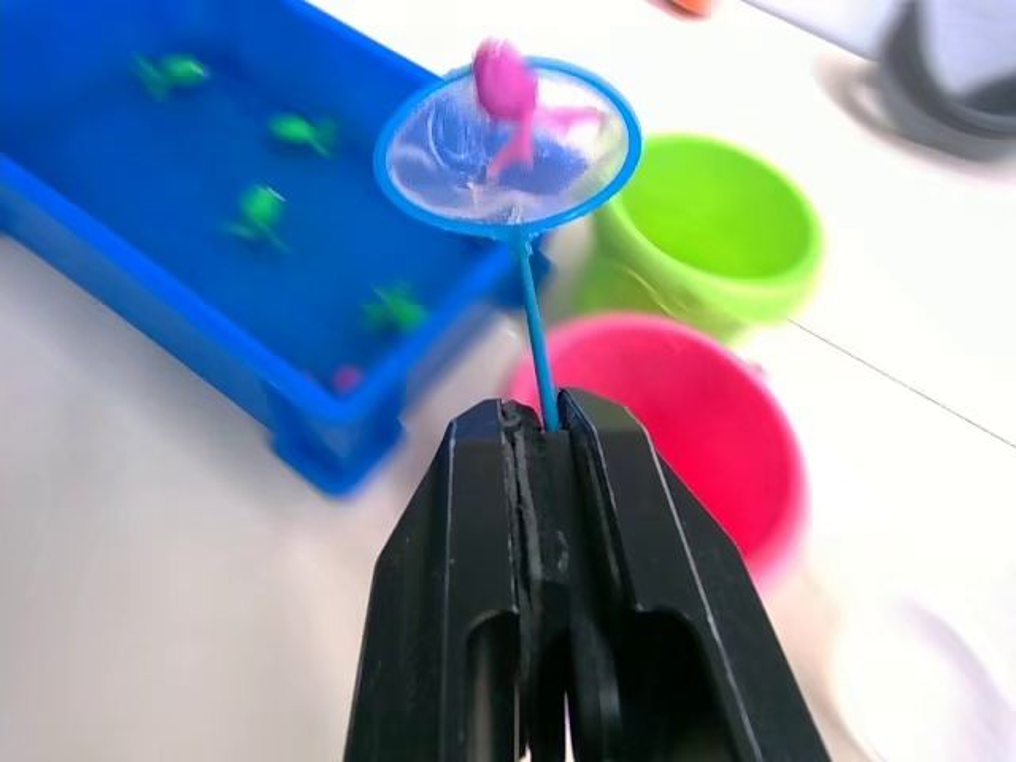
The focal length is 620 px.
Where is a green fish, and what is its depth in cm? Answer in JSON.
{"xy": [291, 127], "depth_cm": 35.5}
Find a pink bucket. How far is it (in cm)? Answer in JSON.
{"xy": [746, 427], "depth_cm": 23.7}
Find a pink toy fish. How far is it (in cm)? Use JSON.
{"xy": [505, 83], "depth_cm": 18.2}
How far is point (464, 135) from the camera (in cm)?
18.5
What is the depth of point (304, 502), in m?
0.270
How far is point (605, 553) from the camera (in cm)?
6.1
